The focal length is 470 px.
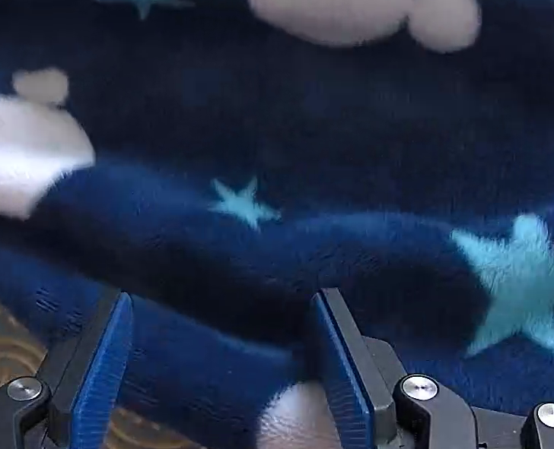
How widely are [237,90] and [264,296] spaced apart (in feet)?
0.217

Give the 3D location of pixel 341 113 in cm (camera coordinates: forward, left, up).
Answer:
(14.2, -2.0, 3.4)

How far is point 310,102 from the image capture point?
143 mm

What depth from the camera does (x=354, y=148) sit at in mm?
142

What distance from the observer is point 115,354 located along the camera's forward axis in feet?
0.314

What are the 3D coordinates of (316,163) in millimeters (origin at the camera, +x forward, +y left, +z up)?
(144, -12, 19)

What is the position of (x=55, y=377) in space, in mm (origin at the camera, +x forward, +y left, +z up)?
(79, 41, -30)

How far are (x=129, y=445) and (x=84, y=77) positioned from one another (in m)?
0.137

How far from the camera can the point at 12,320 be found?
0.172m

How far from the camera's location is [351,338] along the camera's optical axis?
0.096 m

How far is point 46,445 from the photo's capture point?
64 mm

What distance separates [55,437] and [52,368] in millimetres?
19

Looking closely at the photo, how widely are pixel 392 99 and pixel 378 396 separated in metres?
0.094

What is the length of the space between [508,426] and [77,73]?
0.561 ft

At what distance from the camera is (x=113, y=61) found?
0.505 ft

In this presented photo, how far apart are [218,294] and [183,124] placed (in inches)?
2.26

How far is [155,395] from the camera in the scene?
0.118m

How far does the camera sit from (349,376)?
0.282 ft
